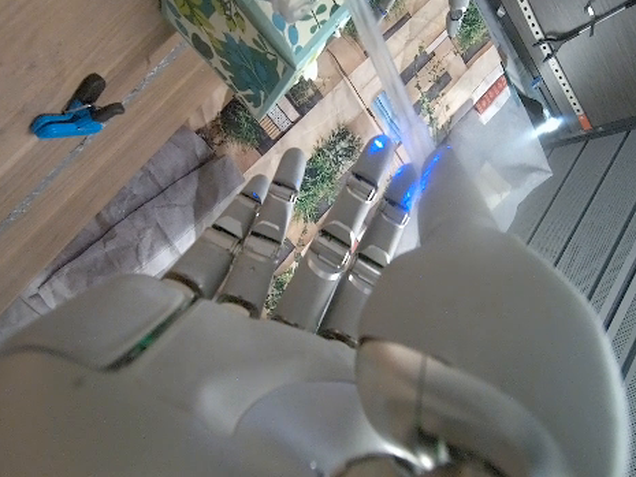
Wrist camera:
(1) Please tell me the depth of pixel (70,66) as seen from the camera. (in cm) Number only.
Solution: 24.7
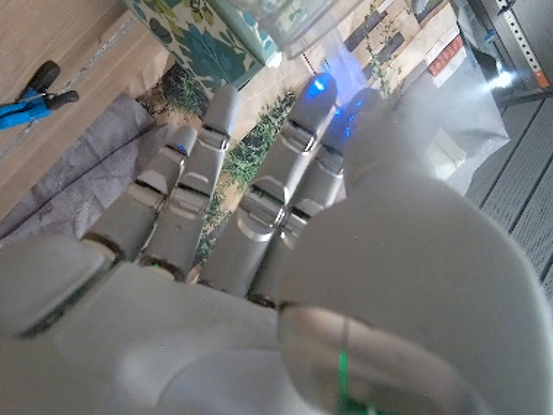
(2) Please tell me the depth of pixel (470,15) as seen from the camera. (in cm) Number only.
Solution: 197.6
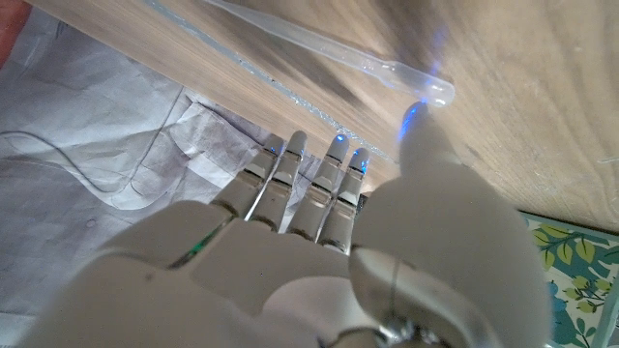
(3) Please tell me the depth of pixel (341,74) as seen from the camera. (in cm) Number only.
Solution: 15.1
